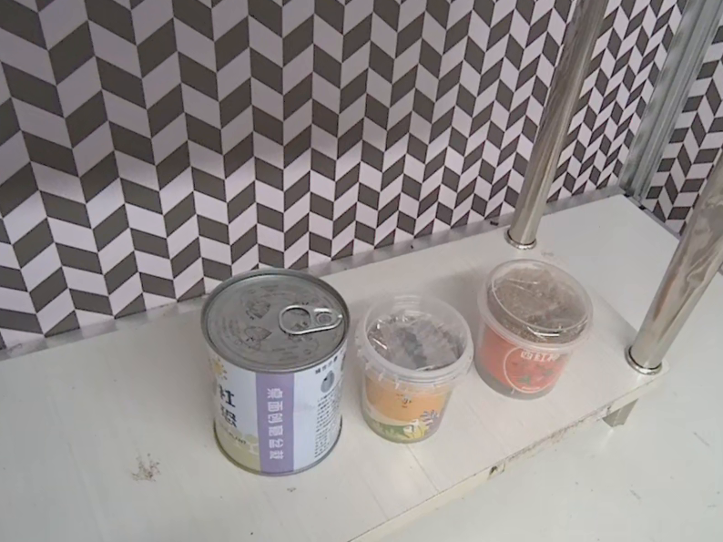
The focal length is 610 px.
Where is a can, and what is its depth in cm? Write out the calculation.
Pixel: (276, 320)
Edge pixels: (212, 372), (341, 372)
Apparent size = 341 - 212 = 129 px
Real size ≈ 6.4 cm
Distance = focal length * real size / apparent size = 610 * 6.4 / 129 = 30.3 cm
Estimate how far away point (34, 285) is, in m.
0.442
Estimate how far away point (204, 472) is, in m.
0.342
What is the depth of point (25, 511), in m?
0.307
